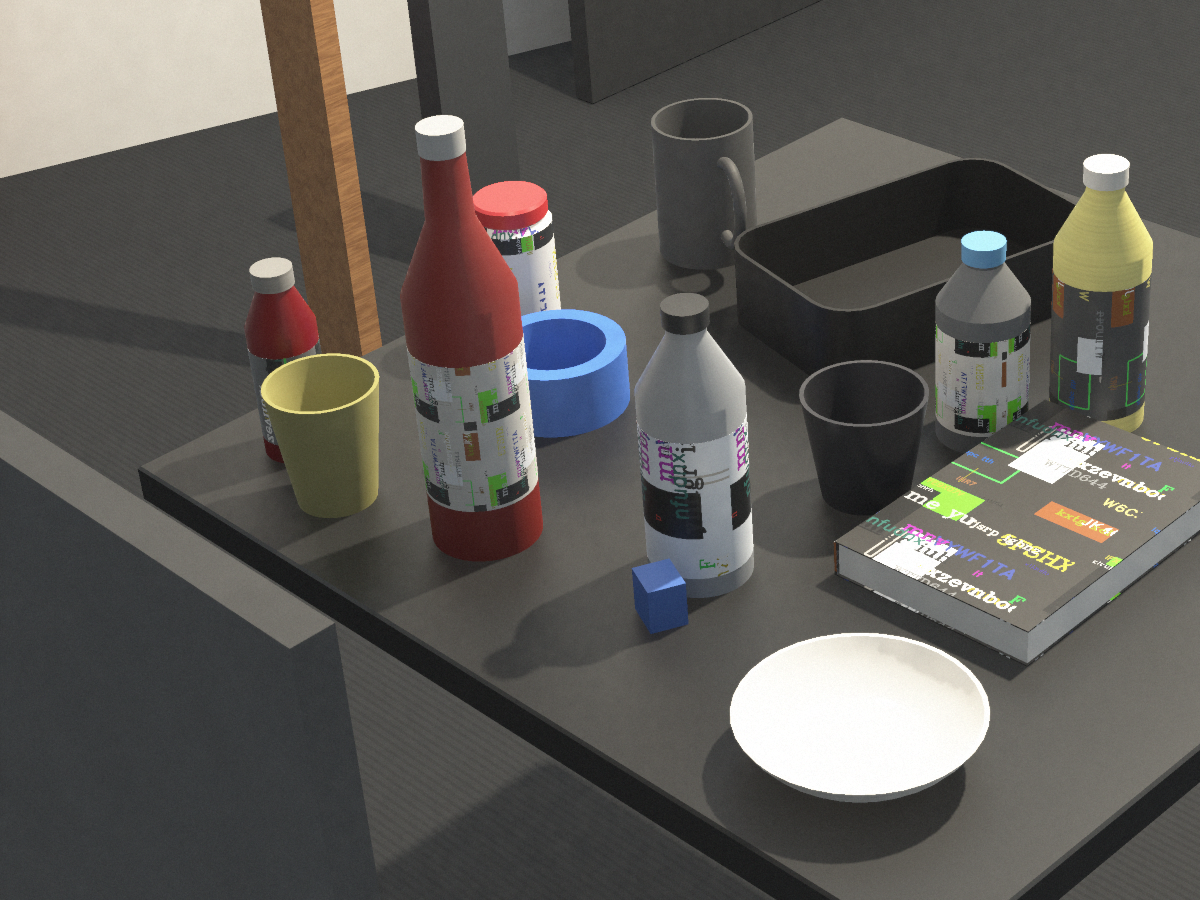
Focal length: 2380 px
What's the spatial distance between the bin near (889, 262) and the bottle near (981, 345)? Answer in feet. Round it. 1
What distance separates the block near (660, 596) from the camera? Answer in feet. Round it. 5
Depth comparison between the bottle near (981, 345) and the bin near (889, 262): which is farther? bin
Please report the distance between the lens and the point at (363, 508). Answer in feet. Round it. 5
